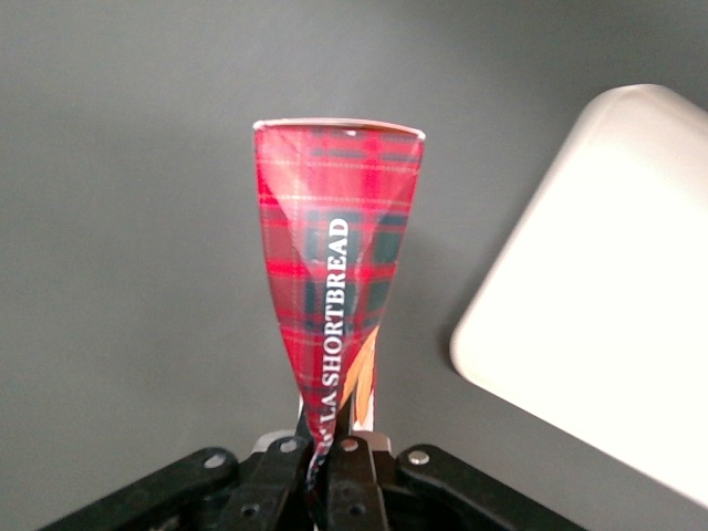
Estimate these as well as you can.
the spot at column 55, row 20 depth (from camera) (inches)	12.7
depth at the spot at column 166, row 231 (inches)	13.8
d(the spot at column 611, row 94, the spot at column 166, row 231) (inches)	14.4
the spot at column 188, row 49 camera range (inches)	12.8
